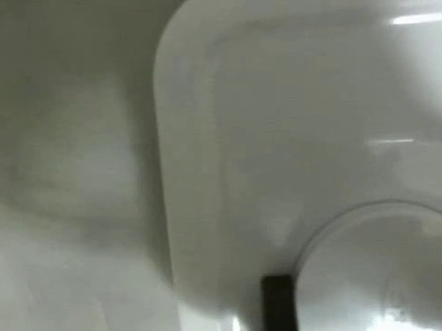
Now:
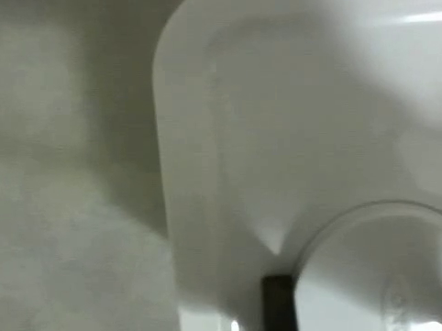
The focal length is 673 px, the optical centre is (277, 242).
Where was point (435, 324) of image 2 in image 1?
moved
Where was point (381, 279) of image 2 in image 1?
moved
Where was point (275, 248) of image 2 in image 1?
moved
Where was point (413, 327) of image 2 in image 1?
moved
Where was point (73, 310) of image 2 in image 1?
out of view
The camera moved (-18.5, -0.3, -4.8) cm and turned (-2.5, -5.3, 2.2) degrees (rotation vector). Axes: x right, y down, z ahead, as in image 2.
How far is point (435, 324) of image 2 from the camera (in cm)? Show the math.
Match in image 1: it moved, so can't triangulate
Depth by eye ≈ 15.9 cm
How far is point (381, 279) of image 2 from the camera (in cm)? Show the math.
Match in image 1: it moved, so can't triangulate
Depth by eye ≈ 15.7 cm
